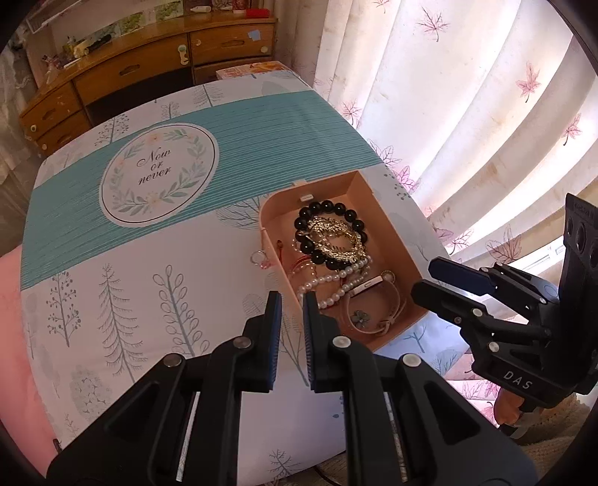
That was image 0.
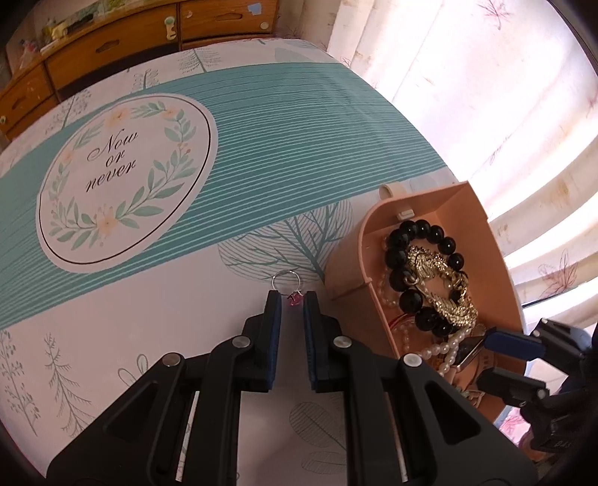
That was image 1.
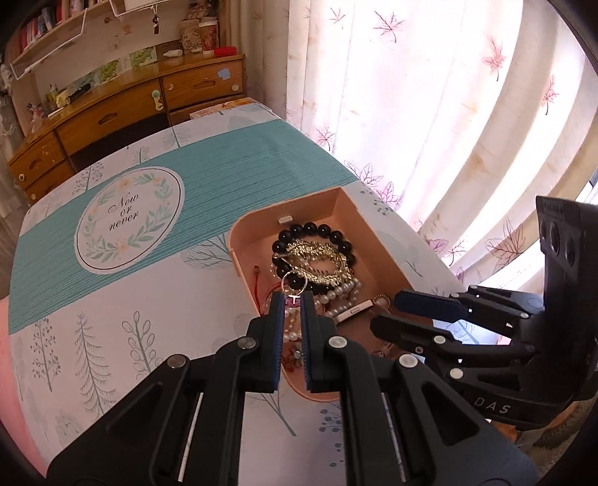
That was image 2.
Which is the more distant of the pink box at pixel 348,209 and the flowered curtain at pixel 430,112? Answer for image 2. the flowered curtain
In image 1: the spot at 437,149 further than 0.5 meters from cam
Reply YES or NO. NO
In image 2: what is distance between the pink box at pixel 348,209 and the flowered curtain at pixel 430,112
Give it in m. 0.241 meters
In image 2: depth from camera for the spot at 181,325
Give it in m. 0.190 meters
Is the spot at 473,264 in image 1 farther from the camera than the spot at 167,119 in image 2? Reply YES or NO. NO
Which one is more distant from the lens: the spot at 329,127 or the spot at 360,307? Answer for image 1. the spot at 329,127
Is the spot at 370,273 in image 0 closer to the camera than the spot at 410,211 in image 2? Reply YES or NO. YES
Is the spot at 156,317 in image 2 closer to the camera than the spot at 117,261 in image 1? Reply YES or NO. NO
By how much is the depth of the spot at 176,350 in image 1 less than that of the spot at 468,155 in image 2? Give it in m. 0.136 meters
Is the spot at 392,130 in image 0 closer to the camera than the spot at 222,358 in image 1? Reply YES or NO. NO
